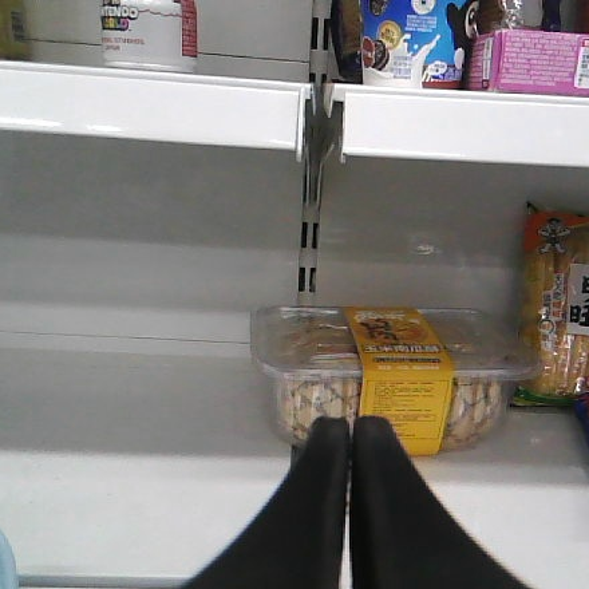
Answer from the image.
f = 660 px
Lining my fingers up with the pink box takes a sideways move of 97 mm right.
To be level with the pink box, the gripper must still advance 305 mm.
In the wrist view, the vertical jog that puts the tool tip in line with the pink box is 64 mm up.
